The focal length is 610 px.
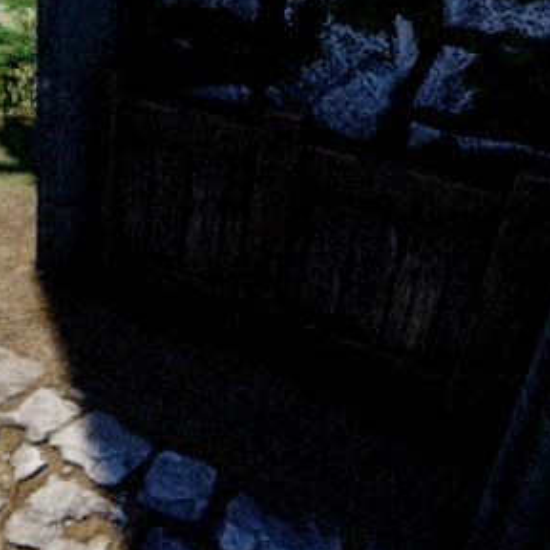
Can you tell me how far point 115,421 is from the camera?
2480 mm

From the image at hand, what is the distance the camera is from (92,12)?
8.59 ft

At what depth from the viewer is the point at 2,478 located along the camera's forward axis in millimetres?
2173

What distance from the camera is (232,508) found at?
2.23 metres

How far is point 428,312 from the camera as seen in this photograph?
2640 mm

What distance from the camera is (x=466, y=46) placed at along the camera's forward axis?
220 centimetres

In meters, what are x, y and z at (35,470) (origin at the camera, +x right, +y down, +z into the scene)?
(-0.84, 0.66, 2.22)

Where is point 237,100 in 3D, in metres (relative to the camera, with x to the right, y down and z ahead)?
(-0.17, -0.80, 2.66)

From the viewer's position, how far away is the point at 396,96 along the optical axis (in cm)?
238

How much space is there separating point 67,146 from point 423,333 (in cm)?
187

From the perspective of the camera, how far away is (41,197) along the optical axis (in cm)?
308

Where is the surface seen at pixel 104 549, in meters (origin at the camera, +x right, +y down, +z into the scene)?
(-0.54, 0.83, 2.02)

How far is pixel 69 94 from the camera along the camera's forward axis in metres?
2.78
